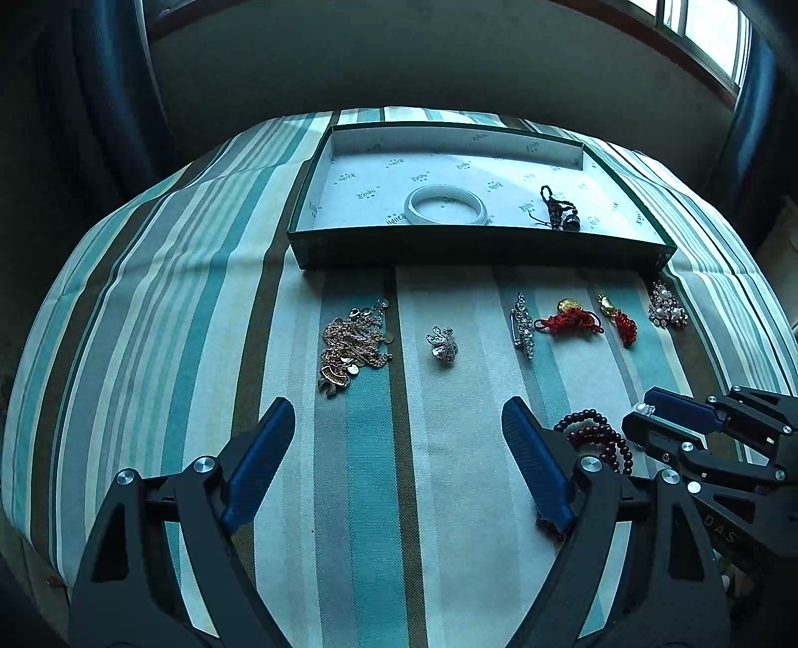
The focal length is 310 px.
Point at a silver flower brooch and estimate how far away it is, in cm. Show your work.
Position in the image: (441, 344)
Opposite edges: (437, 326), (447, 364)
Size in the image = sqrt((447 - 437)**2 + (364 - 326)**2) = 39 px
Actual size ~ 2.2 cm
Distance = focal length * actual size / size in the image = 310 * 2.2 / 39 = 17.5 cm
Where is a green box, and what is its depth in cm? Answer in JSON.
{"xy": [479, 246], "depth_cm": 19.8}
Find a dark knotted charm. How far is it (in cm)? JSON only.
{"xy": [559, 209], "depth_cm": 24.5}
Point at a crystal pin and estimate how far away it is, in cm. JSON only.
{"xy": [523, 324], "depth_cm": 17.4}
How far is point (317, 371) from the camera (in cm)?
16.8
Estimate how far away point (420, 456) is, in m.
0.141
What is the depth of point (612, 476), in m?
0.061
